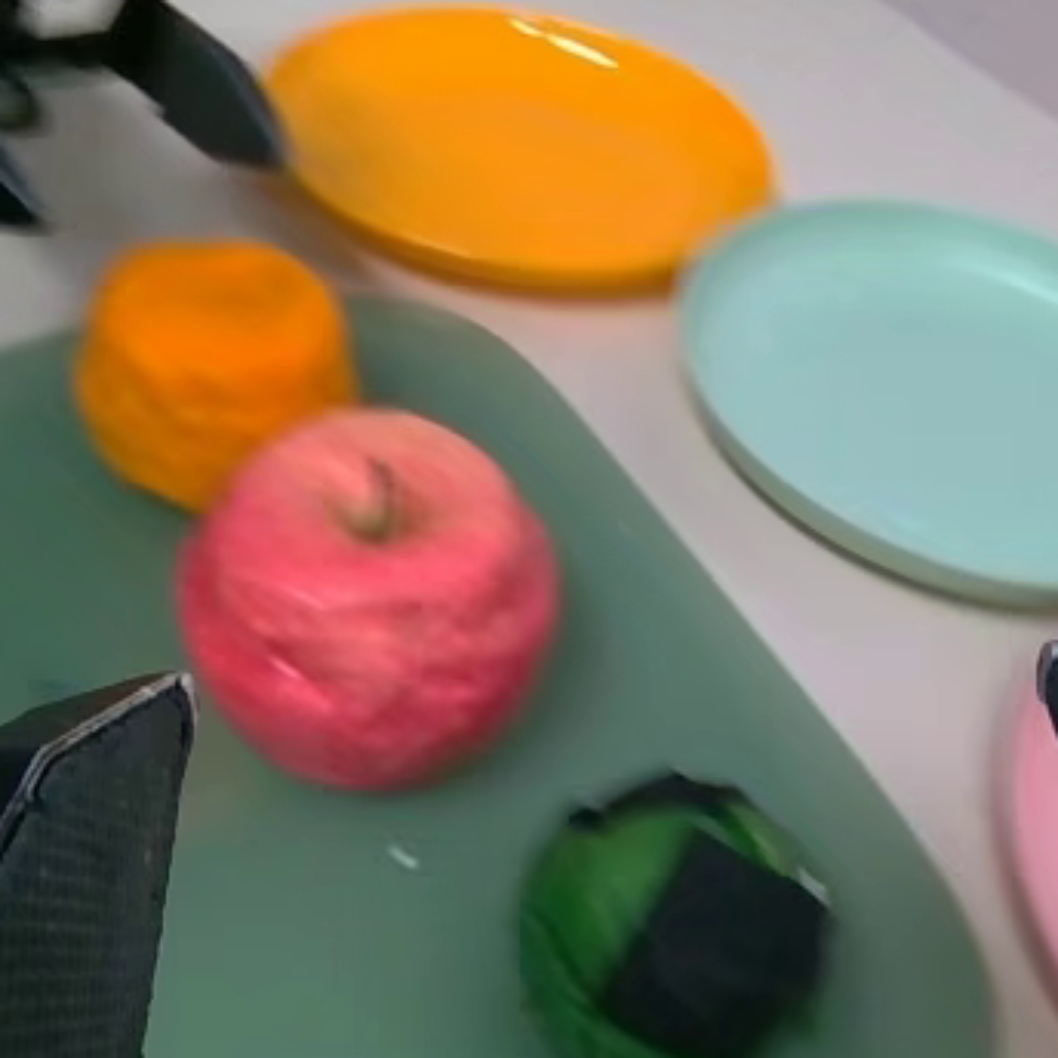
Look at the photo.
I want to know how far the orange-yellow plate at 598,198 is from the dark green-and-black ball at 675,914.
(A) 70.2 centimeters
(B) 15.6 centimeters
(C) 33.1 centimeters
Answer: (C) 33.1 centimeters
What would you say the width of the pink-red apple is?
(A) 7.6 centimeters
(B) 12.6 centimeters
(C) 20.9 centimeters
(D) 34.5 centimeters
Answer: (A) 7.6 centimeters
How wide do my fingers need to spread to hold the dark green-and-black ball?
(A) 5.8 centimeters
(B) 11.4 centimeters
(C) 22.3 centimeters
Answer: (A) 5.8 centimeters
